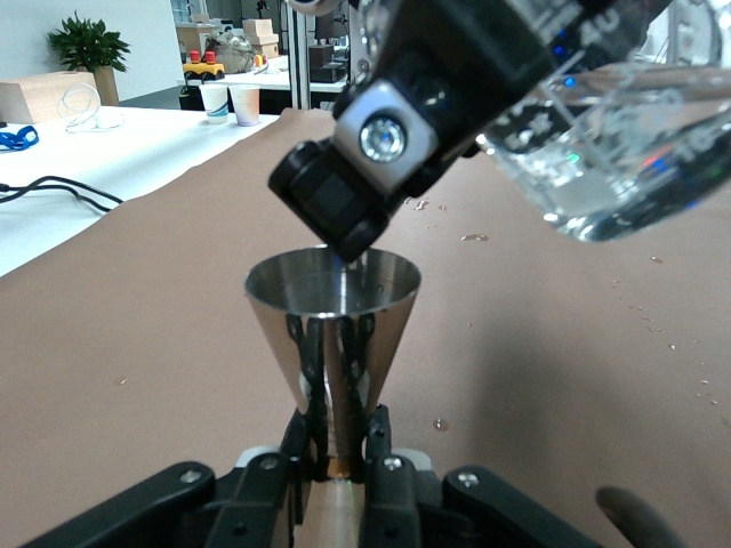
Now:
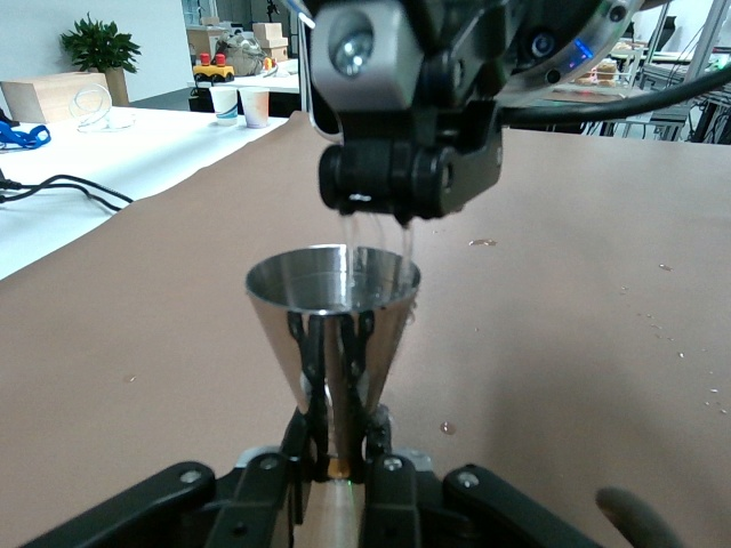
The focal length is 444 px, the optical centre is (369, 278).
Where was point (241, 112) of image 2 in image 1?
[232, 110]
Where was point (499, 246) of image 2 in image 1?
[491, 241]
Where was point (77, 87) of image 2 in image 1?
[64, 87]
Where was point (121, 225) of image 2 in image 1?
[111, 226]
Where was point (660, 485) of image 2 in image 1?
[652, 477]
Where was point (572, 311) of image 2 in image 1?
[564, 305]
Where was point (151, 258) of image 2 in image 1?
[141, 259]
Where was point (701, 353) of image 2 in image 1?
[692, 344]
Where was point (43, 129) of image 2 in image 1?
[31, 130]
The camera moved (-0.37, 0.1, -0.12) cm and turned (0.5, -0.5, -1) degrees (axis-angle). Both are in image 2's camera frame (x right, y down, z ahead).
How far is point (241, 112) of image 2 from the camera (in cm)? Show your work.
In image 1: (232, 110)
Lens distortion: small
Without the rotation = (232, 110) rotated by (-0.5, 0.5, 1) degrees = (240, 113)
Shift in x = 240 - 241 = -1 px, too small to triangulate
Estimated depth: about 114.0 cm
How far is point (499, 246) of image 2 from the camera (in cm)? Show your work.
In image 1: (491, 241)
Lens distortion: small
Without the rotation = (491, 241) rotated by (-0.5, 0.5, 1) degrees = (496, 247)
Shift in x = 496 - 499 = -3 px, too small to triangulate
Estimated depth: about 53.2 cm
